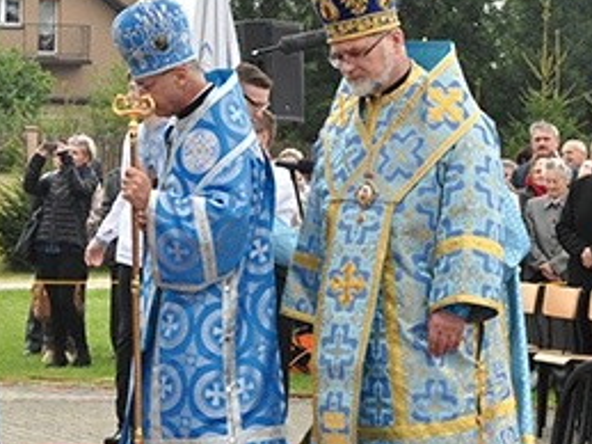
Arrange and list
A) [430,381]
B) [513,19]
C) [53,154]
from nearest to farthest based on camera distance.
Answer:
[430,381] → [53,154] → [513,19]

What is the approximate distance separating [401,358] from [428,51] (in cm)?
101

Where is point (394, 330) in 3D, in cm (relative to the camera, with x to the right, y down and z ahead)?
(31, 34, 786)

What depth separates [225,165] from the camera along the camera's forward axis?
321 inches

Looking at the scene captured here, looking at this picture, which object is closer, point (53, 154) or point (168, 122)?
point (168, 122)

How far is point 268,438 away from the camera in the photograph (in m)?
8.20

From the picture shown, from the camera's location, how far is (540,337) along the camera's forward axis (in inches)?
658

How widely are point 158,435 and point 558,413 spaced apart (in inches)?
67.4

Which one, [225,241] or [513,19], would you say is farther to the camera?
[513,19]

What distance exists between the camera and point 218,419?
8.14 m

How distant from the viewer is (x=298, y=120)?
15183mm

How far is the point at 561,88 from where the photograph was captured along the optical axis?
1810 inches

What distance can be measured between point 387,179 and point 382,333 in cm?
48

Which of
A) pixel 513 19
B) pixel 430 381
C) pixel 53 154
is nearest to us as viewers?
pixel 430 381

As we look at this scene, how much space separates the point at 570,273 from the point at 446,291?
27.5 feet

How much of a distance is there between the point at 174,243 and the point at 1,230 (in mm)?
24681

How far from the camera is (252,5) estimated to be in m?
43.5

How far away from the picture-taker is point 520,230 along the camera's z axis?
808 cm

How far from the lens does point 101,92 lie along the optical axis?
48.1m

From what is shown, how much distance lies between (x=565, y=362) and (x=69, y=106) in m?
41.4

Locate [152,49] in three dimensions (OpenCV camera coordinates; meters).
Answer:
(-0.47, -0.56, 8.16)

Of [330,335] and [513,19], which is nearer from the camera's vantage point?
[330,335]

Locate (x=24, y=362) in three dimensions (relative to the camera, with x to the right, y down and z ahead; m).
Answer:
(-2.22, 1.15, 20.47)
